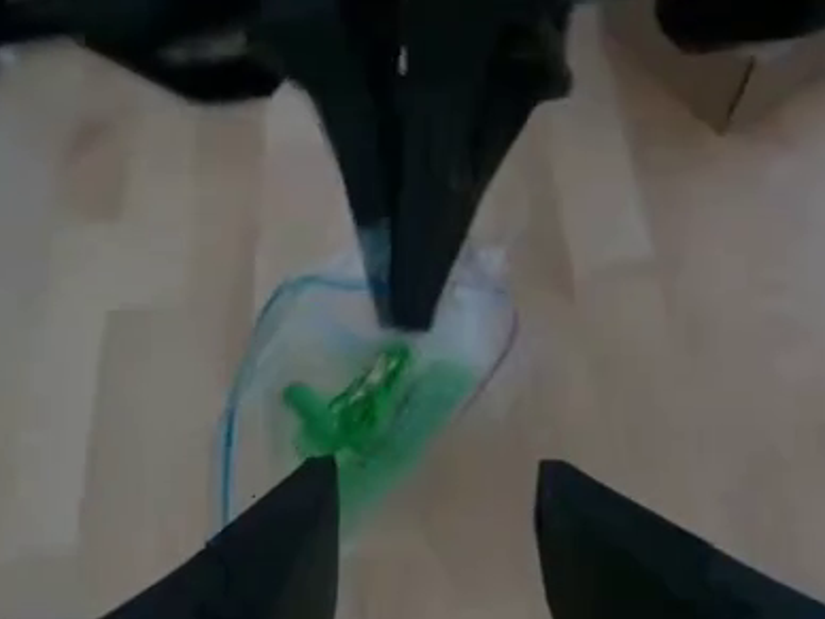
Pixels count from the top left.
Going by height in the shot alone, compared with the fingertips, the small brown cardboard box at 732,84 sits higher.
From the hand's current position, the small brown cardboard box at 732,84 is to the right.
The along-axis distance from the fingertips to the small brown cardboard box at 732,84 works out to 11.7 in.
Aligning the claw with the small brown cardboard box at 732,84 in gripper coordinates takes 7.2 in to the right and 2.8 in up.
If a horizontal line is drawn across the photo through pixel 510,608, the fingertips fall above it.
